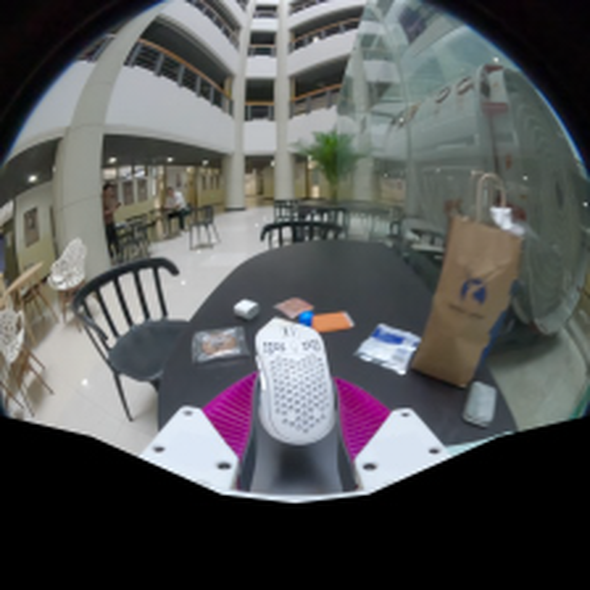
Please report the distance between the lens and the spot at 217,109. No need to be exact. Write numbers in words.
Four hundred seventy-five centimetres.
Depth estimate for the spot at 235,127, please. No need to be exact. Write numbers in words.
Six hundred seven centimetres.
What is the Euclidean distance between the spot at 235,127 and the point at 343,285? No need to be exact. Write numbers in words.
Eight hundred three centimetres.
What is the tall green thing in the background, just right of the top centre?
A palm-like plant
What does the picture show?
A gripper holds a perforated white computer mouse over a dark table with a paper bag and small packages, in a large multi-storey atrium.
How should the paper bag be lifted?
By its top handles
